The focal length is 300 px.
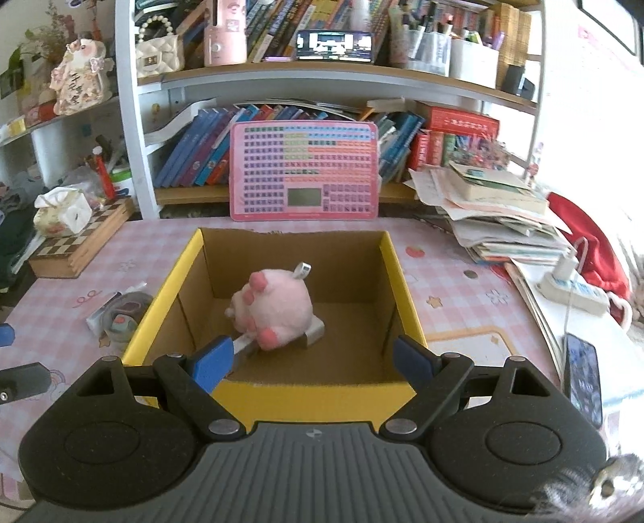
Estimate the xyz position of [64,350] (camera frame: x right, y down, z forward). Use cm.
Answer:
(-36.2, 12.2, 31.9)

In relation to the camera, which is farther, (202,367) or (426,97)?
(426,97)

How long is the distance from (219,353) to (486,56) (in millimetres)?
708

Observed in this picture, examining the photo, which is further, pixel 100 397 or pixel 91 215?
pixel 91 215

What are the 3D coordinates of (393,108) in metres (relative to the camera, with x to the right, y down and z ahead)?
(0.202, -0.392, 0.648)

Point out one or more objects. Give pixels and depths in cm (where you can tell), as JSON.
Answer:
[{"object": "power strip", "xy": [572, 288]}, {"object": "pink keyboard toy", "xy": [304, 171], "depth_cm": 60.8}, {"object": "round grey lid", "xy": [123, 318], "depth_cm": 33.2}, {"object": "yellow cardboard box", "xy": [397, 266], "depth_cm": 30.2}, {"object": "phone", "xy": [582, 376]}, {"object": "pink plush toy", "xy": [278, 308], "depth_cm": 30.3}]

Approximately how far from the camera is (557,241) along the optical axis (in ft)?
1.511

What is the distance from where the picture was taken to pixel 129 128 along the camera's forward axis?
0.510m

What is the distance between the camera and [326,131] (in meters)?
0.592

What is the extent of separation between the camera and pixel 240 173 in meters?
0.601

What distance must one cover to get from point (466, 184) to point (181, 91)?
784mm

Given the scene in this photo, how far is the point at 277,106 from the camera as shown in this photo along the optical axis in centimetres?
59.9

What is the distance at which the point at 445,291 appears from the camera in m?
0.448

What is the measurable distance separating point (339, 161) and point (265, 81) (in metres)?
0.336

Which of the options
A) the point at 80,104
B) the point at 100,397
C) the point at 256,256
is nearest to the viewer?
the point at 100,397

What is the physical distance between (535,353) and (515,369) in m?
0.382

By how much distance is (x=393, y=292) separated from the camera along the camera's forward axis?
298 mm

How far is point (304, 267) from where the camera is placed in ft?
1.028
